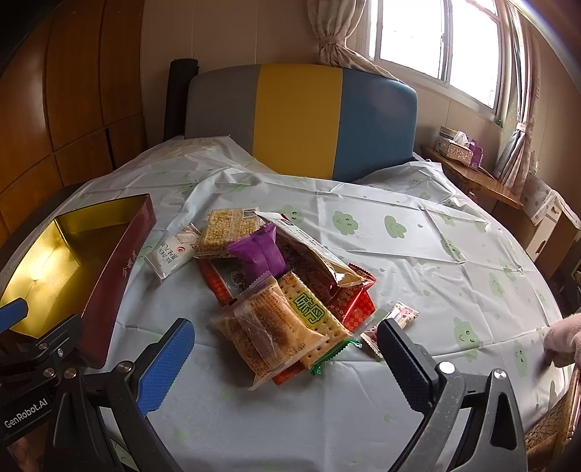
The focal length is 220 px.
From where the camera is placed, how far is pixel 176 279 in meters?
0.249

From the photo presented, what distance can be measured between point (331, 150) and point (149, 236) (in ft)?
2.796

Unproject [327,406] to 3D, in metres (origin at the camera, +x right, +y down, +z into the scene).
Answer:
(0.036, 0.130, 0.156)

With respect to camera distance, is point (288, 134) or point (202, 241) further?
point (288, 134)

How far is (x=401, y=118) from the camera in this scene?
78.4 cm

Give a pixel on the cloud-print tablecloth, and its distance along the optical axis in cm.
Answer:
(418, 261), 30.8 cm

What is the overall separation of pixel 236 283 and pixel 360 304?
141 millimetres

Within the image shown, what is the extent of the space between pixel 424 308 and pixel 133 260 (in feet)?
1.273

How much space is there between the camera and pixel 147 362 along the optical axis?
0.065m

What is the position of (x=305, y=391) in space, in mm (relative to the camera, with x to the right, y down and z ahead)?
(17, 119, 166)

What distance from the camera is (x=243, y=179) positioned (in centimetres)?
46.7

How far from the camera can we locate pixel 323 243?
12.63 inches

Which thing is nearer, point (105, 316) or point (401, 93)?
point (105, 316)

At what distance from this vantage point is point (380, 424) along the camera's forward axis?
0.139 m

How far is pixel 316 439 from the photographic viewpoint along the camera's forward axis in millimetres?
132

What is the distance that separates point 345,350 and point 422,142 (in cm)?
140.7

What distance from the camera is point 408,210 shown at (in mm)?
427
